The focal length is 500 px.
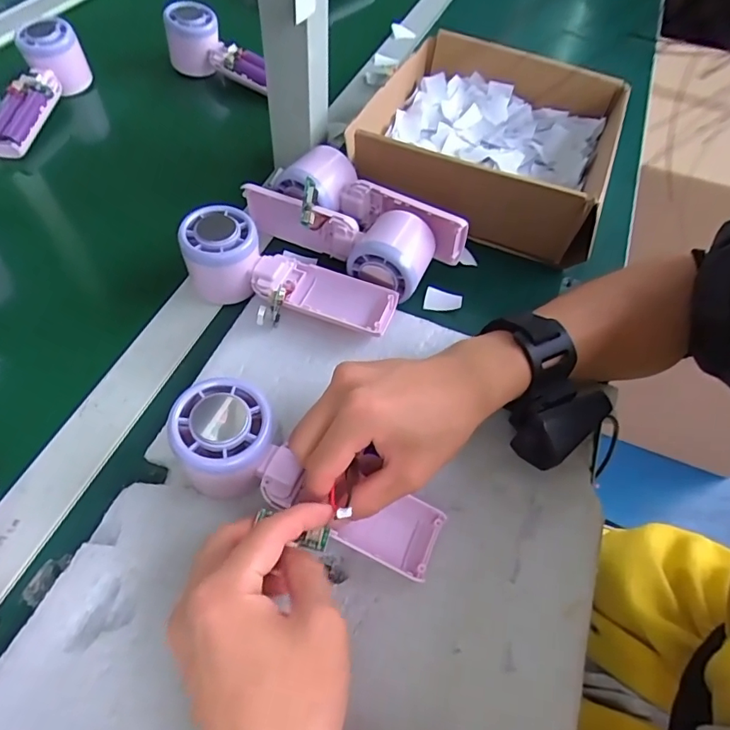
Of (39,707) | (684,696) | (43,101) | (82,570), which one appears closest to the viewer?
(39,707)

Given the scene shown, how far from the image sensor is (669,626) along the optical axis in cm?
37.6

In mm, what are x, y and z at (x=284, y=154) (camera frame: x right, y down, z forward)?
(-74, -194, 466)

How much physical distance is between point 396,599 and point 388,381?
0.402ft

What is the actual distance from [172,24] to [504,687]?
655 millimetres

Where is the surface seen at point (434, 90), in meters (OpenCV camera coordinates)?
(0.072, -0.283, 0.519)

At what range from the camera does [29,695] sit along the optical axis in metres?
0.246

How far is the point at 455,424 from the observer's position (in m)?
0.278

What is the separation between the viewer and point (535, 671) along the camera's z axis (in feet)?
0.871

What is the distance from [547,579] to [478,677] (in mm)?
68

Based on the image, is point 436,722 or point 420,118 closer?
point 436,722

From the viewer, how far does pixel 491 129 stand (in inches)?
20.81

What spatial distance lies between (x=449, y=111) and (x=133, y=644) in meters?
0.532

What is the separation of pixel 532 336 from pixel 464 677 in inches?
7.63

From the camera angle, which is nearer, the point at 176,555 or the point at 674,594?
the point at 176,555

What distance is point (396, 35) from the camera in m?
0.653

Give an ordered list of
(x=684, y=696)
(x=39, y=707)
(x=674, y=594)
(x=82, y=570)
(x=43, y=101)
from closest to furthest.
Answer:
(x=39, y=707) → (x=82, y=570) → (x=684, y=696) → (x=674, y=594) → (x=43, y=101)

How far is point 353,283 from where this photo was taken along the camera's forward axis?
1.266 feet

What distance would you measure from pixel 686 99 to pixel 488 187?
608 mm

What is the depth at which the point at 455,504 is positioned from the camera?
315 mm

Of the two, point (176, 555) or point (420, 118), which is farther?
point (420, 118)

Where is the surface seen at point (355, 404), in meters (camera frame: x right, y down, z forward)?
(-0.005, 0.020, 0.256)

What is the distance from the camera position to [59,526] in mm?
302
